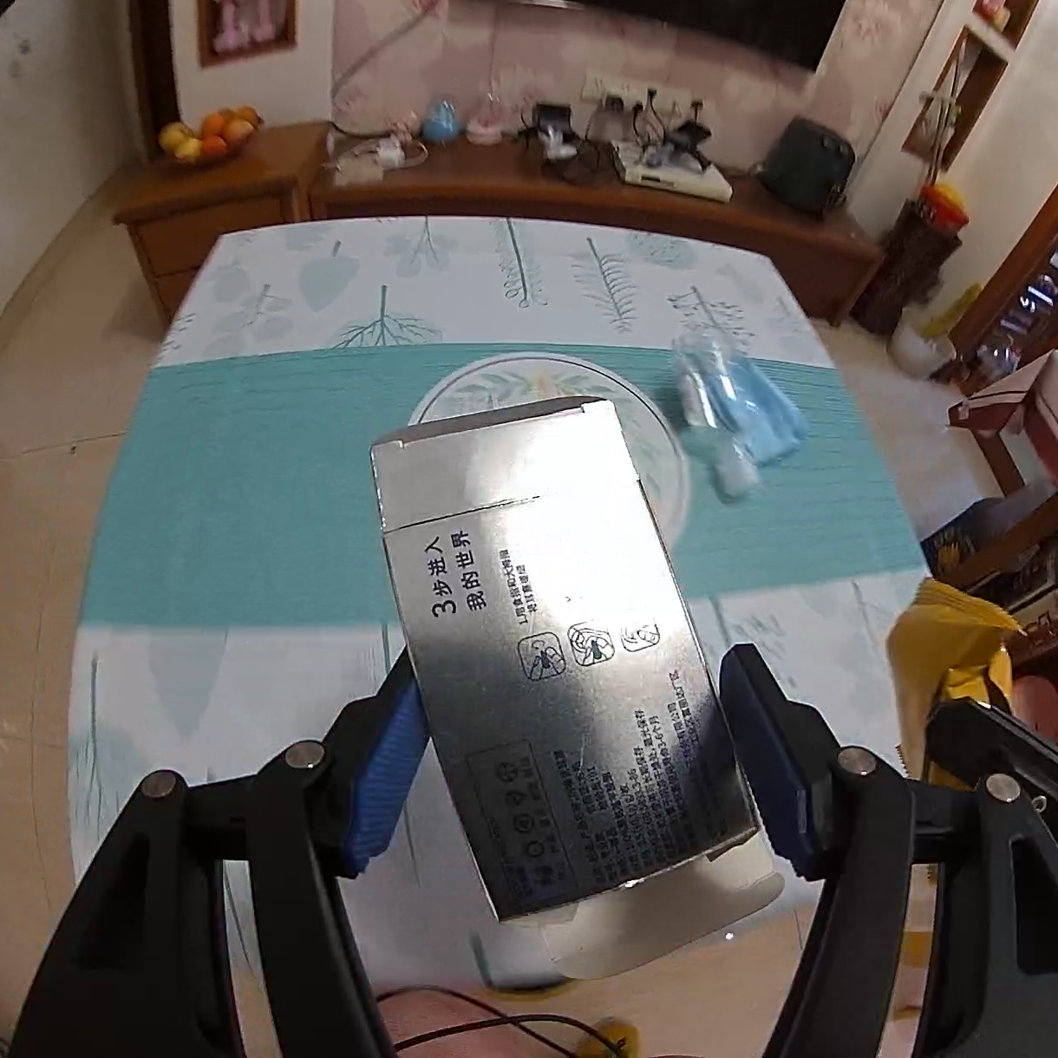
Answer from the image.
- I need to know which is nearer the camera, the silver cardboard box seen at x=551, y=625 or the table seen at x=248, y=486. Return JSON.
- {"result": "silver cardboard box"}
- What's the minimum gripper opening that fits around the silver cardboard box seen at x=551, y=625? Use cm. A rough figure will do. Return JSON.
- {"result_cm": 6}
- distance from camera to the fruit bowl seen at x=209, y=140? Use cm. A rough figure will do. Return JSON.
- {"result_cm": 78}
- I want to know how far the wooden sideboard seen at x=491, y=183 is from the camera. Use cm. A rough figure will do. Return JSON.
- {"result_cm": 112}
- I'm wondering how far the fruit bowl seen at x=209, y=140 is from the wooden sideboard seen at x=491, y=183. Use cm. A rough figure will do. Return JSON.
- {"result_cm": 73}
